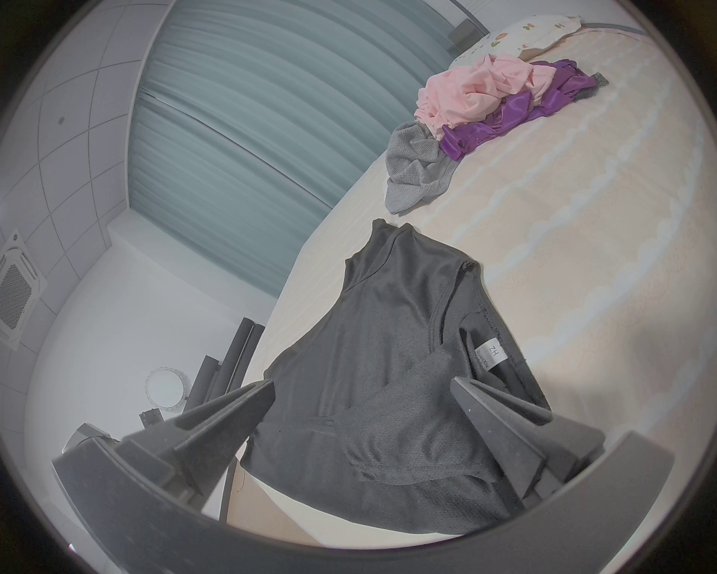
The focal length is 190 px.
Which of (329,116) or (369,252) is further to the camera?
(329,116)

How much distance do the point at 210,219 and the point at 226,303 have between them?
1026mm

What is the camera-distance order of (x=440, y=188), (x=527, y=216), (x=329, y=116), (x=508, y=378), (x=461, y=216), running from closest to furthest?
(x=508, y=378)
(x=527, y=216)
(x=461, y=216)
(x=440, y=188)
(x=329, y=116)

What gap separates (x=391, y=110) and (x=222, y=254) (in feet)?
7.68

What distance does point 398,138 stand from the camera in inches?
11.32

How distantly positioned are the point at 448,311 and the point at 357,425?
13.9 centimetres

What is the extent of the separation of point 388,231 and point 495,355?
0.27 metres

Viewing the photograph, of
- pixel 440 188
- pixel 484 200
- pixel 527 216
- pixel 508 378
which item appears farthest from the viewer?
pixel 440 188

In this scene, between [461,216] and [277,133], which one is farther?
[277,133]

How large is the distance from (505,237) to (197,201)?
8.160ft

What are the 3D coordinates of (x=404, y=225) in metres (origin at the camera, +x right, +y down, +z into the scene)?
(0.073, -0.096, 0.291)

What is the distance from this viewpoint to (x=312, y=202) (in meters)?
1.58

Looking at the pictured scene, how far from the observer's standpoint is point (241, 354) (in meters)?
2.01

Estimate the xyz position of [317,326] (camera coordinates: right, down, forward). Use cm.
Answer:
(-8.5, 8.3, 40.0)

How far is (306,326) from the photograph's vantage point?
475mm

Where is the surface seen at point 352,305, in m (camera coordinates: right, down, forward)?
(-0.009, 0.031, 0.321)

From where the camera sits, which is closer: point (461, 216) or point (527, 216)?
point (527, 216)

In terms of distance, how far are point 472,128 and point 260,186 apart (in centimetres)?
175.6

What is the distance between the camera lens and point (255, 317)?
2.40 m

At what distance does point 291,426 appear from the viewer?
0.26 metres

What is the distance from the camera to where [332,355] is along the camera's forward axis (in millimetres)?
288

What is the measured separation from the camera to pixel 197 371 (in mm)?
1688

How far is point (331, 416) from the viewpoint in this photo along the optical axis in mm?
204
